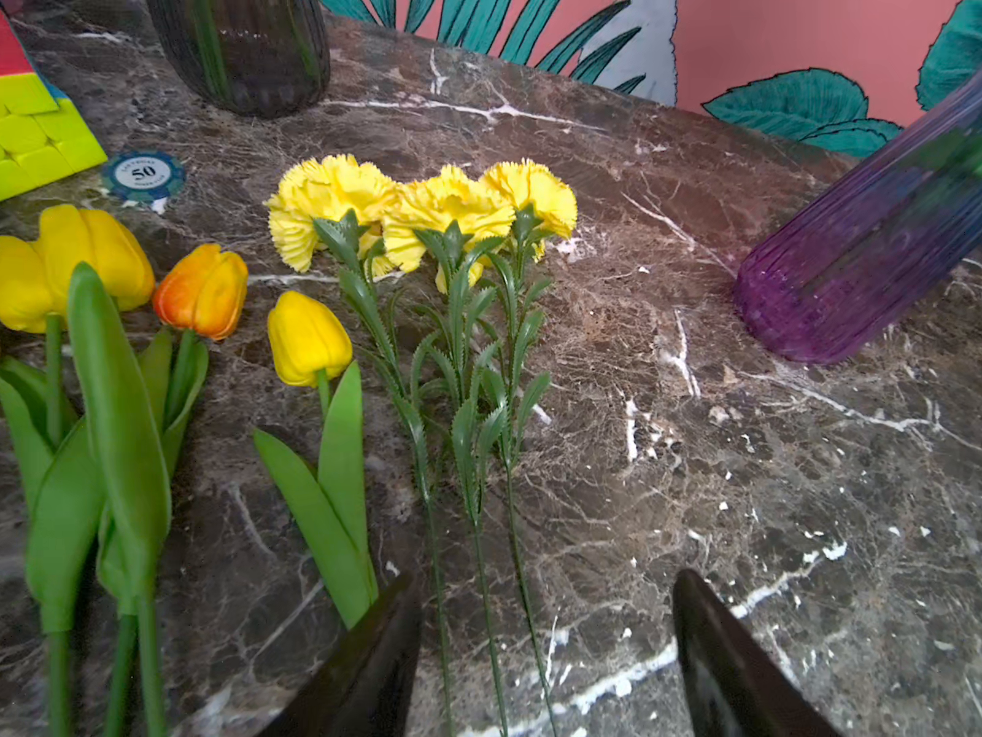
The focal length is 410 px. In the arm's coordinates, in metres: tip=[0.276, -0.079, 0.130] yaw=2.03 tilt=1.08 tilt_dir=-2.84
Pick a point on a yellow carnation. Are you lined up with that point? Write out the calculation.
Yellow carnation: at (445, 201)
Where the gripper would land if lowered vertically: (470, 621)
Error right in the picture ~ -0.041 m
Error up in the picture ~ 0.183 m
Picture right, in the arm's axes = (cos(yaw), sin(yaw)) = (cos(2.03), sin(2.03)) = (-0.443, 0.896)
Picture up, in the arm's axes = (-sin(yaw), cos(yaw)) = (-0.896, -0.443)
Move = error right * picture right + error up * picture up = -0.041 * (-0.443, 0.896) + 0.183 * (-0.896, -0.443) = (-0.146, -0.118) m
Goal = tip + move = (0.276, -0.079) + (-0.146, -0.118) = (0.130, -0.197) m
Length of the move = sqrt((-0.146)**2 + (-0.118)**2) = 0.188 m
Lined up (within 0.02 m)? 0.188 >= 0.02, so no
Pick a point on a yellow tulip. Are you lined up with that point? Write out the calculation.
Yellow tulip: at (305, 331)
Where the gripper would land if lowered vertically: (470, 621)
Error right in the picture ~ -0.094 m
Error up in the picture ~ 0.109 m
Picture right, in the arm's axes = (cos(yaw), sin(yaw)) = (cos(2.03), sin(2.03)) = (-0.443, 0.896)
Picture up, in the arm's axes = (-sin(yaw), cos(yaw)) = (-0.896, -0.443)
Move = error right * picture right + error up * picture up = -0.094 * (-0.443, 0.896) + 0.109 * (-0.896, -0.443) = (-0.056, -0.133) m
Goal = tip + move = (0.276, -0.079) + (-0.056, -0.133) = (0.220, -0.212) m
Length of the move = sqrt((-0.056)**2 + (-0.133)**2) = 0.144 m
Lined up (within 0.02 m)? 0.144 >= 0.02, so no
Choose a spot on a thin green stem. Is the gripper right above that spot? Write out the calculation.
Thin green stem: at (56, 638)
Where the gripper would land if lowered vertically: (470, 621)
Error right in the picture ~ -0.145 m
Error up in the picture ~ -0.007 m
Picture right, in the arm's axes = (cos(yaw), sin(yaw)) = (cos(2.03), sin(2.03)) = (-0.443, 0.896)
Picture up, in the arm's axes = (-sin(yaw), cos(yaw)) = (-0.896, -0.443)
Move = error right * picture right + error up * picture up = -0.145 * (-0.443, 0.896) + (-0.007) * (-0.896, -0.443) = (0.071, -0.127) m
Goal = tip + move = (0.276, -0.079) + (0.071, -0.127) = (0.347, -0.206) m
Length of the move = sqrt(0.071**2 + (-0.127)**2) = 0.145 m
Lined up (within 0.02 m)? 0.145 >= 0.02, so no
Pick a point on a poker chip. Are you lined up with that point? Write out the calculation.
Poker chip: at (142, 175)
Where the gripper would land if lowered vertically: (470, 621)
Error right in the picture ~ -0.219 m
Error up in the picture ~ 0.213 m
Picture right, in the arm's axes = (cos(yaw), sin(yaw)) = (cos(2.03), sin(2.03)) = (-0.443, 0.896)
Picture up, in the arm's axes = (-sin(yaw), cos(yaw)) = (-0.896, -0.443)
Move = error right * picture right + error up * picture up = -0.219 * (-0.443, 0.896) + 0.213 * (-0.896, -0.443) = (-0.094, -0.291) m
Goal = tip + move = (0.276, -0.079) + (-0.094, -0.291) = (0.182, -0.370) m
Length of the move = sqrt((-0.094)**2 + (-0.291)**2) = 0.306 m
Lined up (within 0.02 m)? 0.306 >= 0.02, so no
